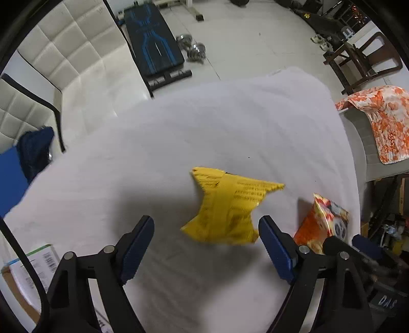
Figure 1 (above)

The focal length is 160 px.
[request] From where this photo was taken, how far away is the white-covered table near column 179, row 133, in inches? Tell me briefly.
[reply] That's 5.7 inches.
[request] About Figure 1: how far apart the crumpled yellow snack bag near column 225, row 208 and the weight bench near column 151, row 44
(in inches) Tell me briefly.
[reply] About 43.4 inches, straight-line.
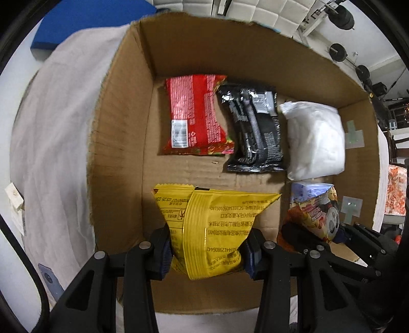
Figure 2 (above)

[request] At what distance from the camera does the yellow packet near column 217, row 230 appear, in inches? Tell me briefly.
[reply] The depth is 3.2 inches.
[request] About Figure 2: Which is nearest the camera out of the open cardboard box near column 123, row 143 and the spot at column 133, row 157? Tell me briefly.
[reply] That would be the open cardboard box near column 123, row 143.
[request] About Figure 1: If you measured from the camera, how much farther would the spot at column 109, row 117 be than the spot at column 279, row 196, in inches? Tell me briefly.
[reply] The spot at column 109, row 117 is 10.9 inches farther back.
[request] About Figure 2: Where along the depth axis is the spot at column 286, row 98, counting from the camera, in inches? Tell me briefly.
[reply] Roughly 7.9 inches from the viewpoint.
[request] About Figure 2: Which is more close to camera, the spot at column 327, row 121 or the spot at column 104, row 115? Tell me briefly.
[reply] Should be the spot at column 104, row 115.
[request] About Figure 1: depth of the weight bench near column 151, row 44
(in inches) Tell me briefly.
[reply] About 27.8 inches from the camera.
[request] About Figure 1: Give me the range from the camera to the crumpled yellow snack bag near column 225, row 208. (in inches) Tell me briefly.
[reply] The camera is 4.9 inches from the crumpled yellow snack bag near column 225, row 208.
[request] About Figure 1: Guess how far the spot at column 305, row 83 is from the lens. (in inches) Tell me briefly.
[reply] Somewhere near 6.3 inches.
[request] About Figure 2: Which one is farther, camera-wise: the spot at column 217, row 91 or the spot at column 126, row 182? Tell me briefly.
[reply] The spot at column 217, row 91 is deeper.
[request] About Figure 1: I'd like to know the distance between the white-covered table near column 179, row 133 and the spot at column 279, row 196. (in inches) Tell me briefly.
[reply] Around 4.7 inches.
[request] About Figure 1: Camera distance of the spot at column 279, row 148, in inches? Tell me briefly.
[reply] Looks like 5.9 inches.
